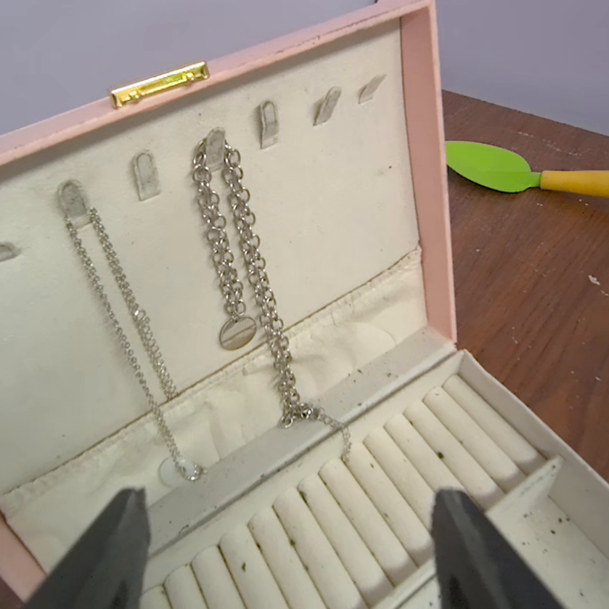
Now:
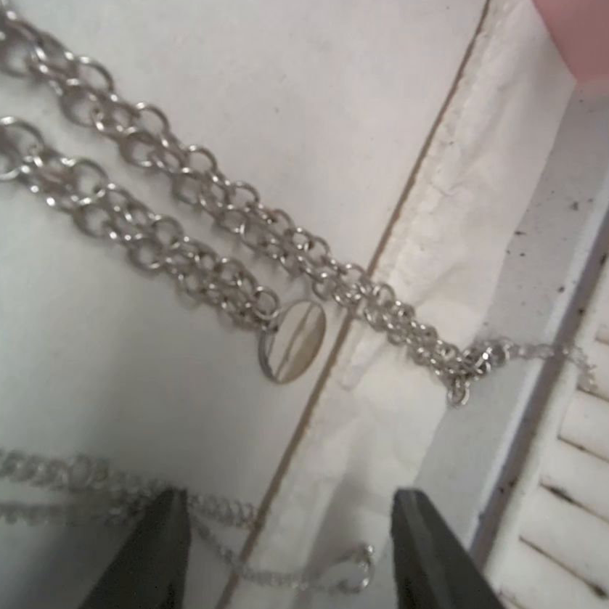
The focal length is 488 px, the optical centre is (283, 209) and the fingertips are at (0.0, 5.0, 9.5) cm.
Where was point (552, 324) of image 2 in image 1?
[346, 416]
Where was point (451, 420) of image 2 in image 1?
[275, 431]
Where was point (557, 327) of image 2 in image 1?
[347, 418]
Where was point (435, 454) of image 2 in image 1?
[258, 441]
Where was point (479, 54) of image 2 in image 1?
[383, 277]
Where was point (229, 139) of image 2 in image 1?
[268, 240]
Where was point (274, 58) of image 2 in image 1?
[301, 224]
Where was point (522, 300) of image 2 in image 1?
[341, 399]
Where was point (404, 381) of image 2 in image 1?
[268, 393]
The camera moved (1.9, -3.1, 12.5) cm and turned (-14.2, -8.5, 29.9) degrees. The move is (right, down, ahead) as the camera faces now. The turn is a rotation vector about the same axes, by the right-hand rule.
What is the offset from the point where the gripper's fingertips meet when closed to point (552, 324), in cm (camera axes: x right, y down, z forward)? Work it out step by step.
Same point in image 1: (346, 416)
Lens distortion: small, but non-square pixels can throw off triangulation
Depth by eye ≈ 13.3 cm
Right of the camera ≈ 7.3 cm
Down from the camera ≈ 2.9 cm
From the fingertips = (right, down, depth) − fingertips = (7.3, 2.9, 13.3) − (0.0, 5.0, 9.5) = (7.3, -2.1, 3.8) cm
If I closed now, would that point be between the fingertips? no
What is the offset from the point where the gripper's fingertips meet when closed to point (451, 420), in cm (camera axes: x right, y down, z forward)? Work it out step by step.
Same point in image 1: (275, 431)
Lens distortion: small
Without the rotation = (275, 431) rotated by (14.2, 8.5, -29.9) degrees = (420, 264)
Parallax in y = 264 − 420 = -156 px
Pixels from centre = 264 − 209 = 55 px
Depth = (focal length × move down − pixels from centre × move ahead) ÷ parallax = (488 × (-3.1) − 55 × 12.5) ÷ (-156) = (-1512.8 − 687.5) ÷ (-156) = -2200.3 ÷ (-156) = 14.1 cm
Right of the camera ≈ 4.9 cm
Down from the camera ≈ 5.7 cm
From the fingertips = (right, down, depth) − fingertips = (4.9, 5.7, 14.1) − (0.0, 5.0, 9.5) = (4.9, 0.7, 4.6) cm
If I closed now, would that point be between the fingertips? no
